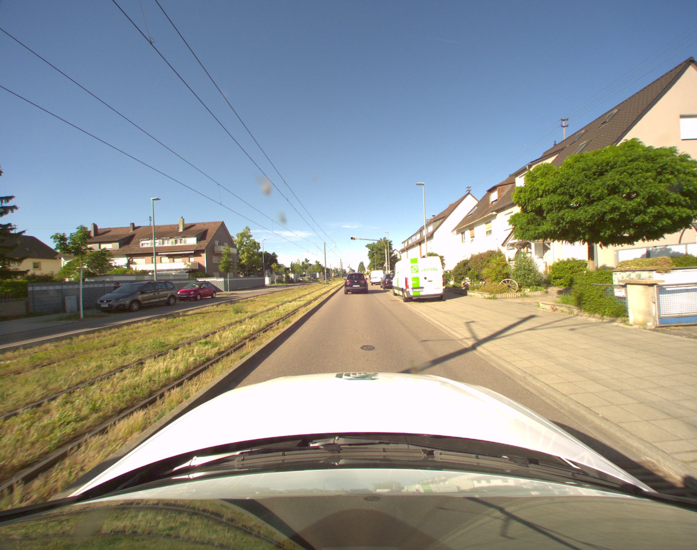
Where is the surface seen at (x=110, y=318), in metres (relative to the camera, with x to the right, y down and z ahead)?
(-12.00, 2.20, 12.86)

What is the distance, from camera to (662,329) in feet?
17.3

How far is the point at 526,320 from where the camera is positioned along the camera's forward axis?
709cm

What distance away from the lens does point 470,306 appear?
34.2 feet

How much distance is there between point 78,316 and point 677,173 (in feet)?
73.4

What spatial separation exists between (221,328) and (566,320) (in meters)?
9.79

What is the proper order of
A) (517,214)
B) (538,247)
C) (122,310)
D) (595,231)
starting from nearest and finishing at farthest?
(595,231) < (517,214) < (122,310) < (538,247)

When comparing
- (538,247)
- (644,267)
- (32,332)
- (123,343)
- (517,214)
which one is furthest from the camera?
(538,247)

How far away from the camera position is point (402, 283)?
1380 cm

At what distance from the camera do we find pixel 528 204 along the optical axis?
26.2ft

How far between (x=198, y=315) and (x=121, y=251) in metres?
43.6

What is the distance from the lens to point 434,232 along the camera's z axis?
128 feet

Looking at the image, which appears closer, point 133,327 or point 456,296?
point 133,327

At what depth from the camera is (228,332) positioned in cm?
742

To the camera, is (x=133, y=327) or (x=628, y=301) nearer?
(x=628, y=301)

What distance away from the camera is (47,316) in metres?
13.9

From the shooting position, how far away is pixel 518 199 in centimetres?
817

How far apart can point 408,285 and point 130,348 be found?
416 inches

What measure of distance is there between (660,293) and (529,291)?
22.8ft

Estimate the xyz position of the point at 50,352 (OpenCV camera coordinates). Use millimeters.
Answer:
(-7090, 1821, 6103)

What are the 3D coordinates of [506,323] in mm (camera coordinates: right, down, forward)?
(4084, 1326, 6974)

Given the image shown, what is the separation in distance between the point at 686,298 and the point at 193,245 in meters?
48.7

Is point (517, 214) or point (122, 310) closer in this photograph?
point (517, 214)
